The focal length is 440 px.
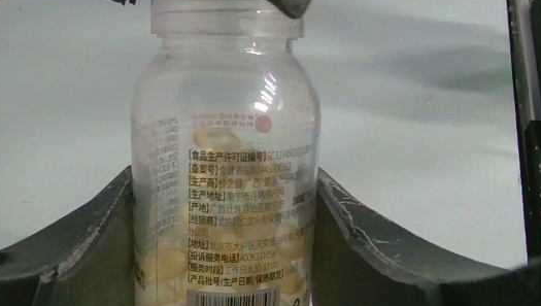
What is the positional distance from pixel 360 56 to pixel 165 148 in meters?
0.44

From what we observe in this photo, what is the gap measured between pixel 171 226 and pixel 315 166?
1.56 inches

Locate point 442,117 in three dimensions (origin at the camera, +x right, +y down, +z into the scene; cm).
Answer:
(17.0, -3.6, 45.3)

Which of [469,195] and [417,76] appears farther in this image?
[417,76]

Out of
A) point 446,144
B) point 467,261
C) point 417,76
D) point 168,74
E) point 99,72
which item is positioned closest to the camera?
point 467,261

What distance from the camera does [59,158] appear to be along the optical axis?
0.47 meters

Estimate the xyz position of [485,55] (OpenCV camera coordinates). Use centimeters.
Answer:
(23.0, -10.6, 48.7)

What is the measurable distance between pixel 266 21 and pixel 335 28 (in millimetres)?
456

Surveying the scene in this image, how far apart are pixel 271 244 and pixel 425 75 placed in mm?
423

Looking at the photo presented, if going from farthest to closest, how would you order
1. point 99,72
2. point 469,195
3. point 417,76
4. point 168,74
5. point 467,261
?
point 99,72, point 417,76, point 469,195, point 168,74, point 467,261

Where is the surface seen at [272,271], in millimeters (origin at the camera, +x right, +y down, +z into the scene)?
(0, 28, 108)

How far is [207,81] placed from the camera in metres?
0.10

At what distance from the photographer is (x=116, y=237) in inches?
4.01

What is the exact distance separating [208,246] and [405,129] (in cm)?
38.1

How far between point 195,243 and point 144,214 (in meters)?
0.02

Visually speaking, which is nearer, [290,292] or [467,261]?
[467,261]

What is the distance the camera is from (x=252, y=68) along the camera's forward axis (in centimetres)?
9.8

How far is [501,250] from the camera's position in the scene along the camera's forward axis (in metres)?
0.38

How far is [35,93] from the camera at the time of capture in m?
0.53

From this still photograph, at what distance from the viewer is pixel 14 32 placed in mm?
594

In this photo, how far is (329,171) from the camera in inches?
17.09

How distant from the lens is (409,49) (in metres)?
0.50

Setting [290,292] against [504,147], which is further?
[504,147]
